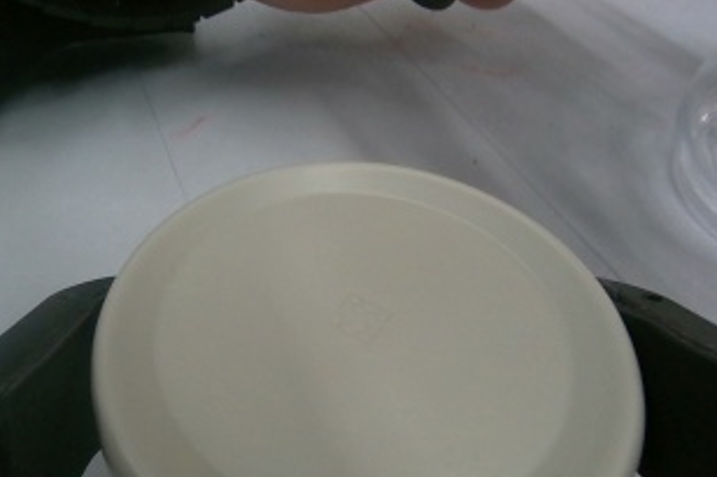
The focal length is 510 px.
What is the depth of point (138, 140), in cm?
16.6
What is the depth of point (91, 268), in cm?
13.7
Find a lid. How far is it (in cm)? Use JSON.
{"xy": [368, 352], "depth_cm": 7.1}
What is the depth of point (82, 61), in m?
0.193
